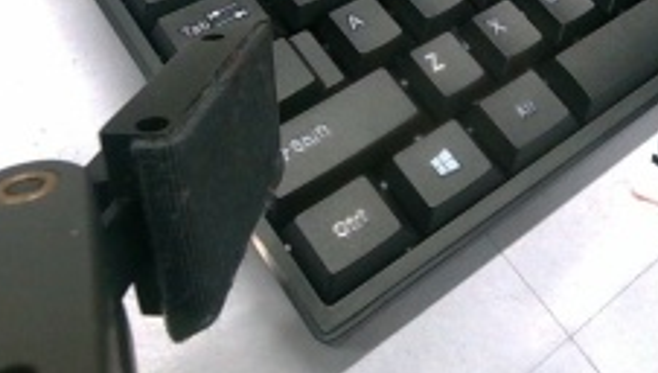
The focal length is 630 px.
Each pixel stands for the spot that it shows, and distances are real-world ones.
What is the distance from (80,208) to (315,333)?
0.194 feet

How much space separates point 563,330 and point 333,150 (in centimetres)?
6.3

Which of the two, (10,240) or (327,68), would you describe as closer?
(10,240)

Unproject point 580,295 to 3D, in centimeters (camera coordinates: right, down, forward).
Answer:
(5.6, 2.5, 13.7)

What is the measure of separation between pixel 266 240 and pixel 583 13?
9.4cm

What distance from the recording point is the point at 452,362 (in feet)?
0.43

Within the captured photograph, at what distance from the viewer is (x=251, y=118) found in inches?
3.95

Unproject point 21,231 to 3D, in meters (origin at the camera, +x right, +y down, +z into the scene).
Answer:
(-0.032, 0.004, 0.074)

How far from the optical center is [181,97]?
0.283ft

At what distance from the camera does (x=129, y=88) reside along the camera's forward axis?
162 mm

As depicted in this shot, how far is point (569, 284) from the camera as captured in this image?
0.14m

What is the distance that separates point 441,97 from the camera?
0.14 m

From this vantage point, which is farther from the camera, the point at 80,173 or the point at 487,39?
the point at 487,39

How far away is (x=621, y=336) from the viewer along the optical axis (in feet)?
0.44

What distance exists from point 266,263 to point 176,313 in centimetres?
4.2

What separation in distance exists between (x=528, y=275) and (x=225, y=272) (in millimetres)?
75

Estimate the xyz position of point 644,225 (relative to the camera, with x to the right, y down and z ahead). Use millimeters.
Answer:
(76, 10, 144)

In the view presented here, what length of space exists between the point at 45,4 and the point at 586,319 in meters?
0.15

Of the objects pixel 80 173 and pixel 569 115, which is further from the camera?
pixel 569 115

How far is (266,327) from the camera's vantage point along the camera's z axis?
137mm

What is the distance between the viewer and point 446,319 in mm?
136
